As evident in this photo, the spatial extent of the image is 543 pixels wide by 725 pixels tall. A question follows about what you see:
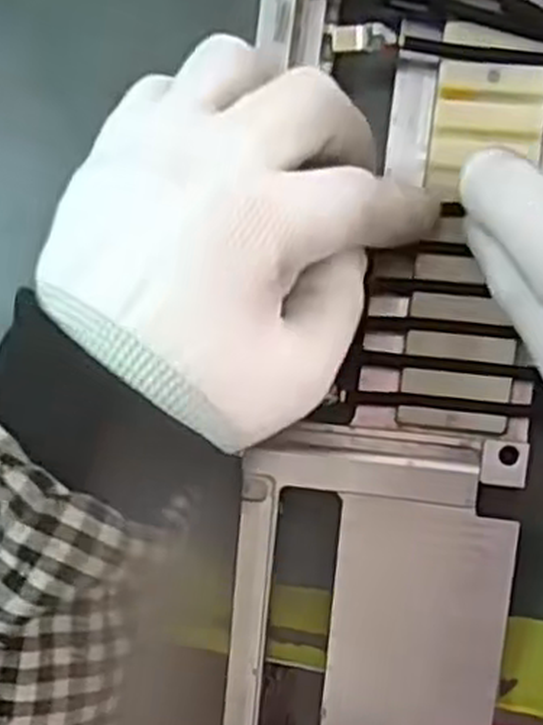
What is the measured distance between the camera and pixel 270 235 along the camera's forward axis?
220 millimetres

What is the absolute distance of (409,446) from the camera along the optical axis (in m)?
0.27

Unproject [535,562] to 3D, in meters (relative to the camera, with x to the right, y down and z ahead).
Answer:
(0.083, 0.062, 0.270)

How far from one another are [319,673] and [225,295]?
0.13m

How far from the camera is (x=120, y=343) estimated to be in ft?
0.72

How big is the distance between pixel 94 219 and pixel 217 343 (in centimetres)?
4.4

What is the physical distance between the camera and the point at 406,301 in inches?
11.09

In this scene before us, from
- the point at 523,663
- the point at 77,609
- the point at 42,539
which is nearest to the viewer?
the point at 42,539

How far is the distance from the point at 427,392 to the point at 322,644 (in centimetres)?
8.7

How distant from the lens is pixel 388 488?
0.875ft

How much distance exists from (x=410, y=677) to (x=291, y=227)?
143mm

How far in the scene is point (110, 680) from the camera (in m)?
0.24

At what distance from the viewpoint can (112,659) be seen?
23.7 cm

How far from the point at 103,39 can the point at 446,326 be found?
0.15m

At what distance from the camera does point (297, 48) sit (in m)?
0.30

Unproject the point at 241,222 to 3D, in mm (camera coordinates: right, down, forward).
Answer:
(-7, -31, 217)

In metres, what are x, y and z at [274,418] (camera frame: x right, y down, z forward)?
(0.001, 0.015, 0.234)

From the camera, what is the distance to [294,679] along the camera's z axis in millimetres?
274

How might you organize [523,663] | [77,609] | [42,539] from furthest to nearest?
[523,663] → [77,609] → [42,539]

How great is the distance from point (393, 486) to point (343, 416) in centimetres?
2.9

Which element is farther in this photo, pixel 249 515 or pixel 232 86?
pixel 249 515

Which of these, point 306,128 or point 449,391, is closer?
point 306,128

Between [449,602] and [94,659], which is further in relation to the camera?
[449,602]
